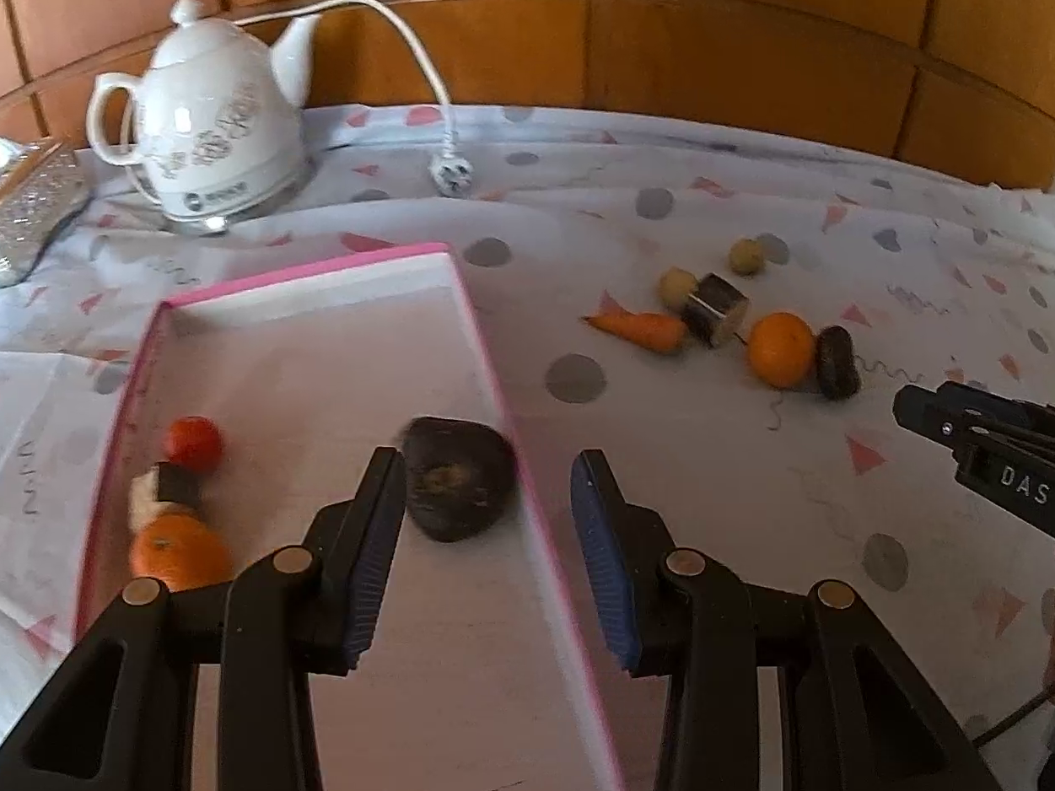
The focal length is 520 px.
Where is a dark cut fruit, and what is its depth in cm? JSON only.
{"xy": [459, 465], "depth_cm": 18.6}
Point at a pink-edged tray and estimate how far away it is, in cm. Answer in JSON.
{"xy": [469, 720], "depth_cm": 13.8}
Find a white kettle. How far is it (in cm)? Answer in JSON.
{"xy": [220, 96], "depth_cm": 33.0}
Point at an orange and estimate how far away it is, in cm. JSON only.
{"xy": [783, 340], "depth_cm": 23.6}
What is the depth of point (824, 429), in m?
0.226
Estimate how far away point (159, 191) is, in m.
0.371
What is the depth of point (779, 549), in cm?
17.9
